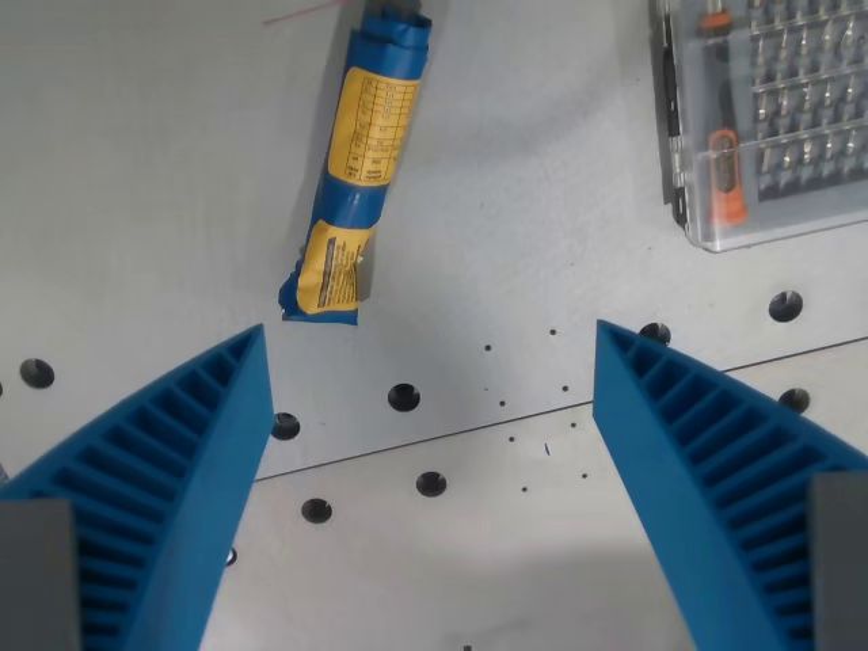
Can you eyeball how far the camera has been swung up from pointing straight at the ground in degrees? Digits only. 25
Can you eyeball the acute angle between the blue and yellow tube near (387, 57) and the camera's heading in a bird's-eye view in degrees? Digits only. 19
